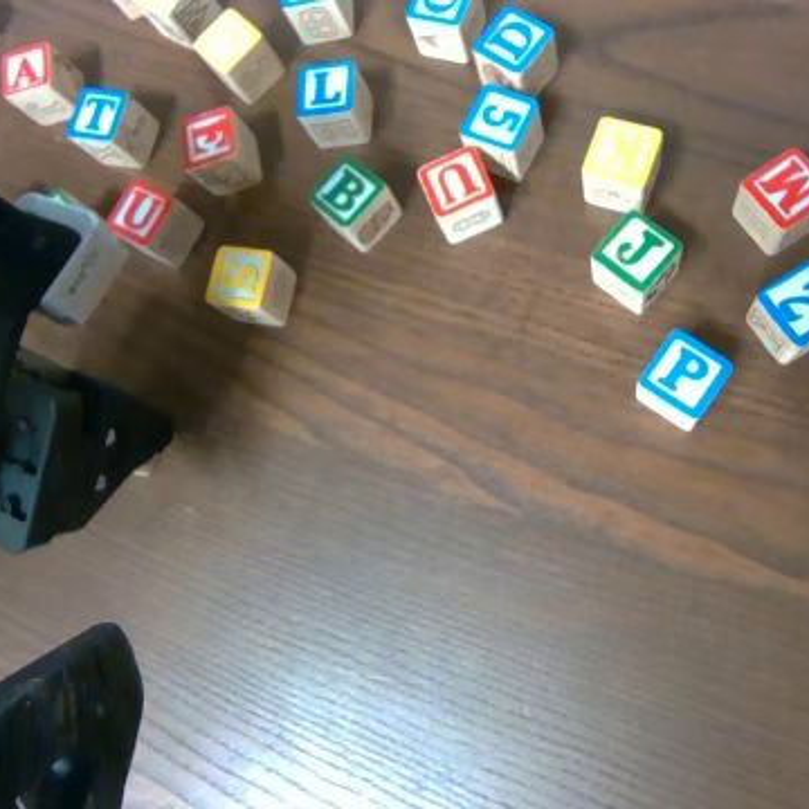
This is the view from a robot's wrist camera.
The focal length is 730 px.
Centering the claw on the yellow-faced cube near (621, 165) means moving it 6.0 cm to the right and 3.1 cm up.
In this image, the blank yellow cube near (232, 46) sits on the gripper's left.
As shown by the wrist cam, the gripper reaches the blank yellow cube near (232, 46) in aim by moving up.
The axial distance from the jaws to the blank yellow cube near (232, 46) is 35.5 cm.
